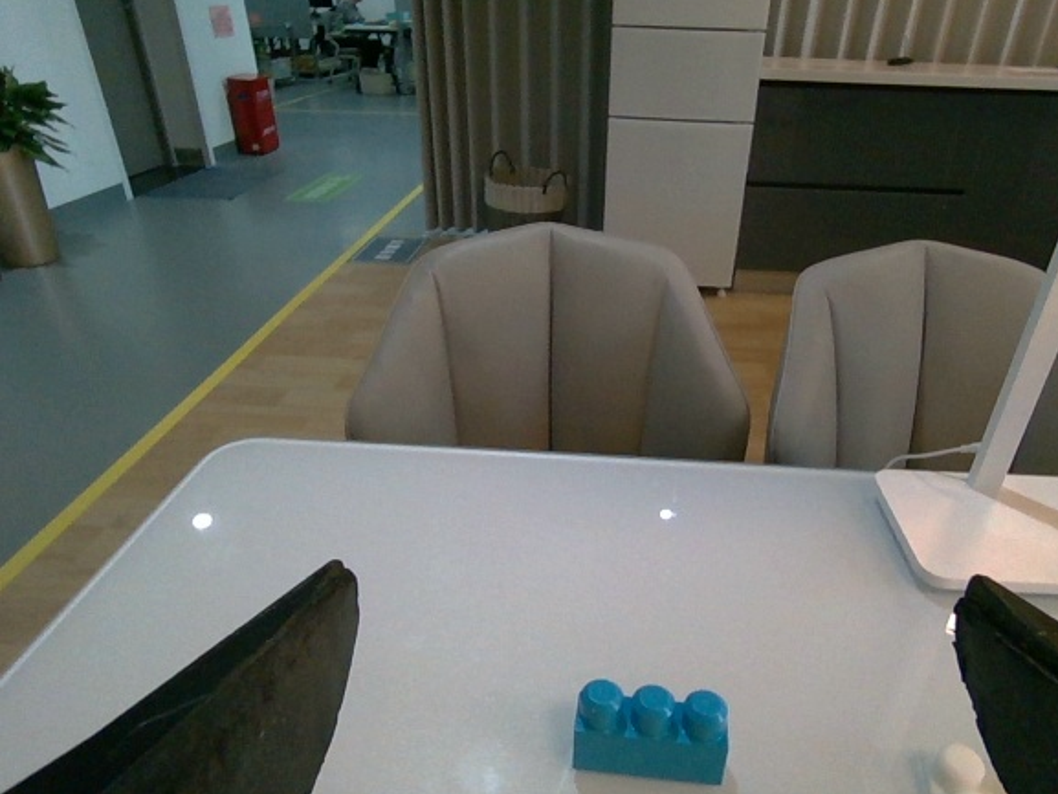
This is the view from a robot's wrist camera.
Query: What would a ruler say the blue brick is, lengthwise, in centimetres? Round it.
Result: Roughly 9 centimeters.
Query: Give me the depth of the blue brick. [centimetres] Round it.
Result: I'd say 45 centimeters.
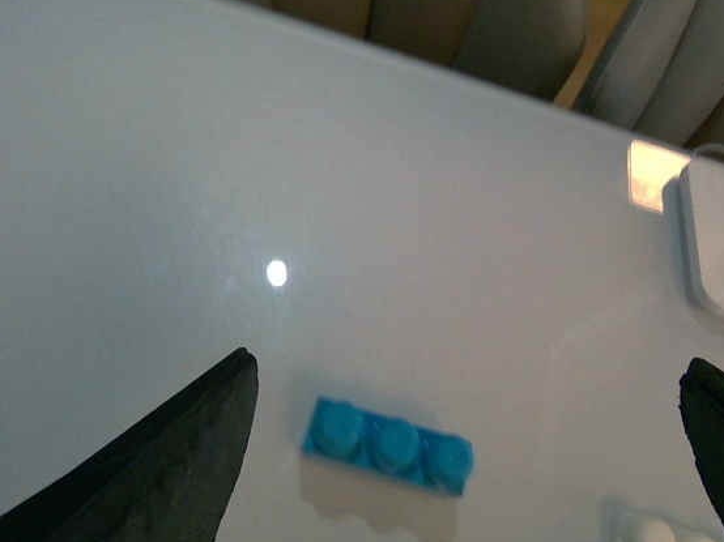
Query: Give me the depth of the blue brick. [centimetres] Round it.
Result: I'd say 32 centimeters.
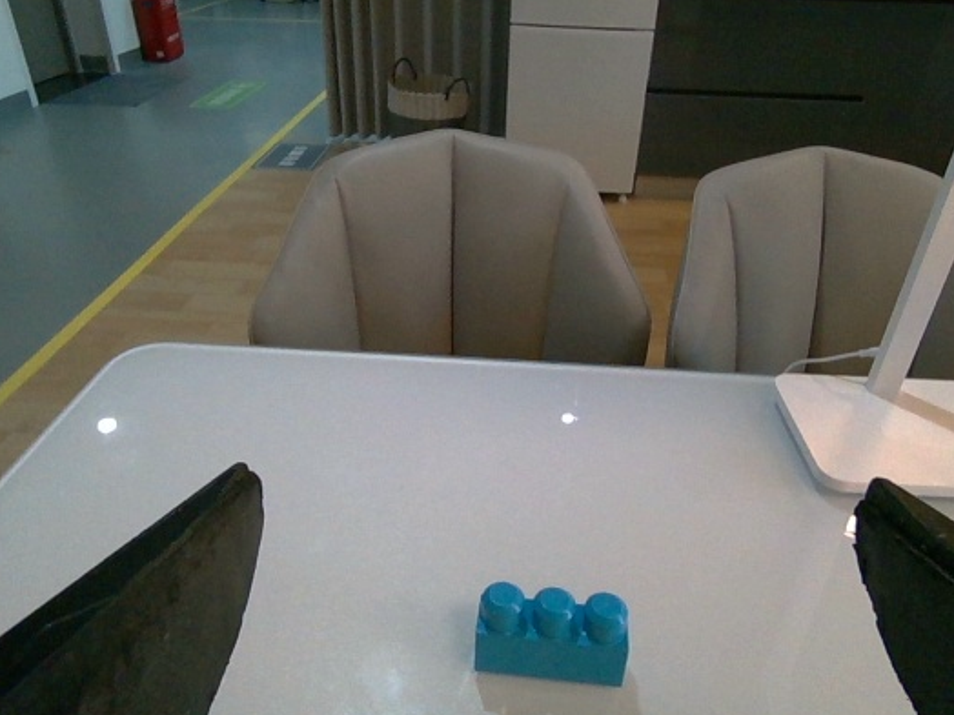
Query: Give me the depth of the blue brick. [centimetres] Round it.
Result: I'd say 45 centimeters.
